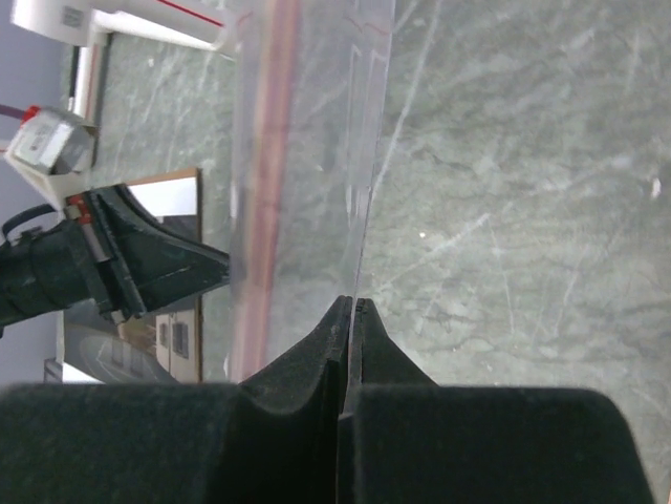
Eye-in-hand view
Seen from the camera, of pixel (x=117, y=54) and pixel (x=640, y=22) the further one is pixel (x=117, y=54).
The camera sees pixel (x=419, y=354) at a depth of 29 centimetres.
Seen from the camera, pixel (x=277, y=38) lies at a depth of 37 centimetres.
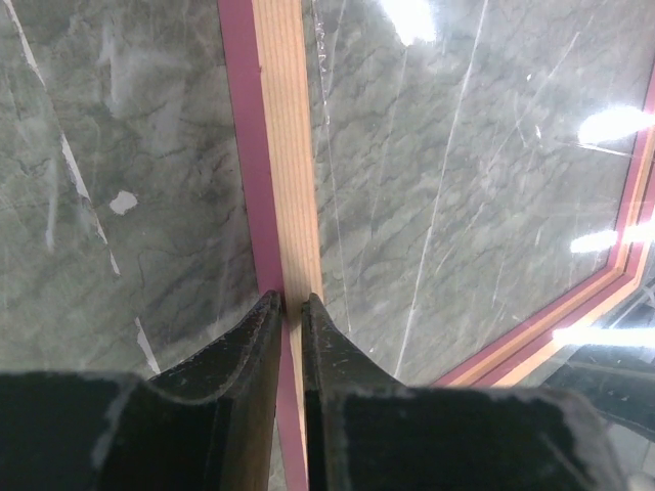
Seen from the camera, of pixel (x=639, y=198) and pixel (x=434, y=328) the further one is pixel (x=639, y=198).
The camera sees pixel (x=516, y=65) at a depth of 22 centimetres.
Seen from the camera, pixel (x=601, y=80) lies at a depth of 27 centimetres.
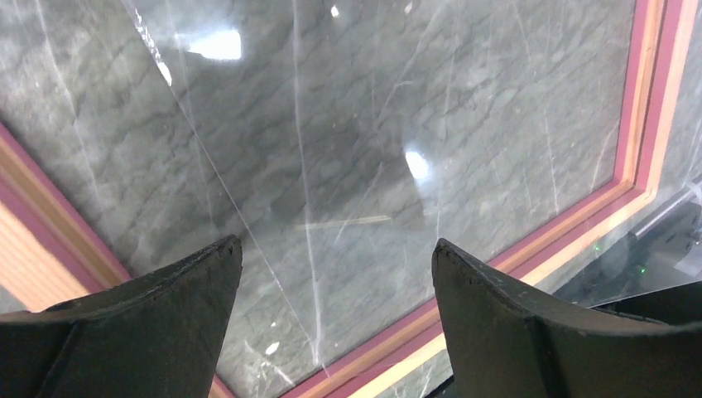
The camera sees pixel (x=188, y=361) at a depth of 10 centimetres.
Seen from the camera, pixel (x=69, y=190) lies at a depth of 12 centimetres.
